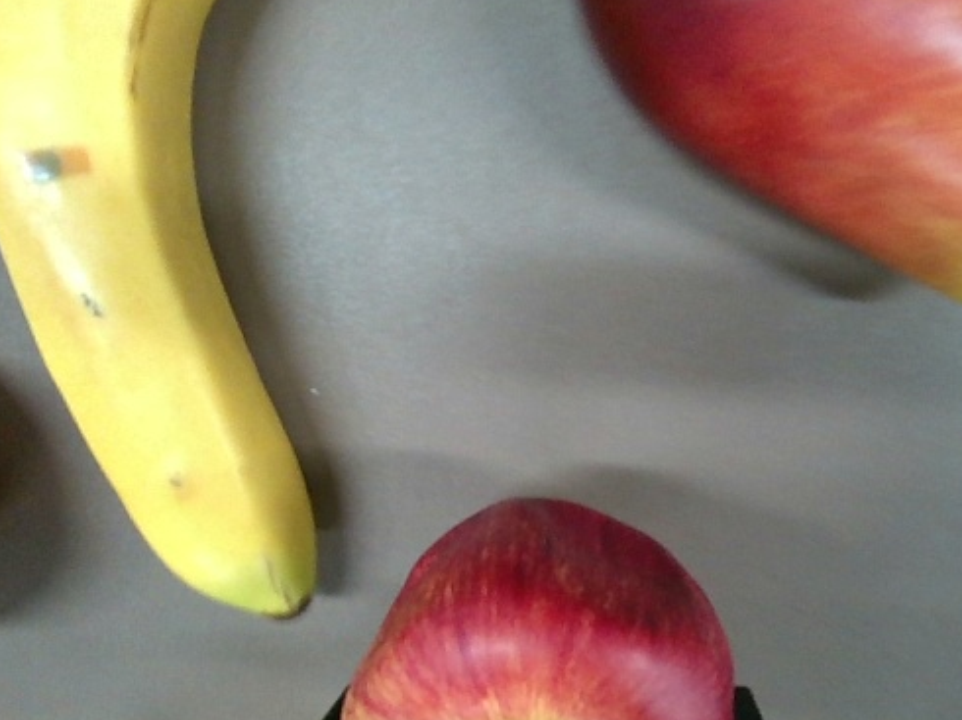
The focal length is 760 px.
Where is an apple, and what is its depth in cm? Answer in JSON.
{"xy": [538, 707], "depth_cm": 11.4}
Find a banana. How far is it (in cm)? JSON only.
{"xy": [75, 63], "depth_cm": 13.9}
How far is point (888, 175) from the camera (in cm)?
13.5
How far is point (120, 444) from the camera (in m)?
0.16
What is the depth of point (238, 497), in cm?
16.4
